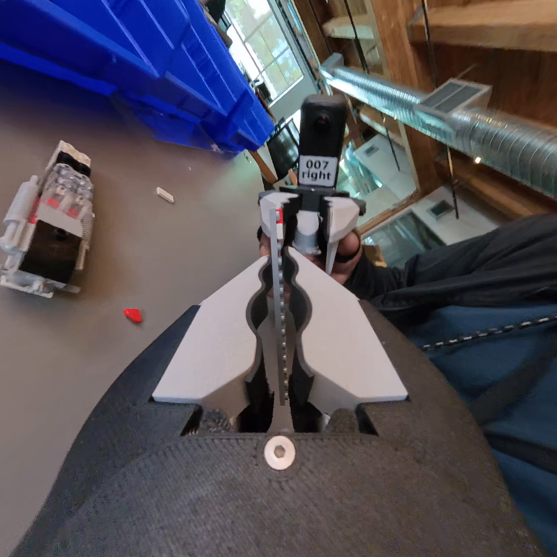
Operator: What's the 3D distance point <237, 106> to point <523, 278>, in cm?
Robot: about 46.7 cm
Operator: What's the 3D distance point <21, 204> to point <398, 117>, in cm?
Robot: about 493.2 cm
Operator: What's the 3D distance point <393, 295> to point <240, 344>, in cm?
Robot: about 30.9 cm
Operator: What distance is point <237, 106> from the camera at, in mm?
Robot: about 433 mm
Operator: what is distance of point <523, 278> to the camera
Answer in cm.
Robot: about 26.4 cm
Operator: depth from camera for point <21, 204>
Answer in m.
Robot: about 0.112 m
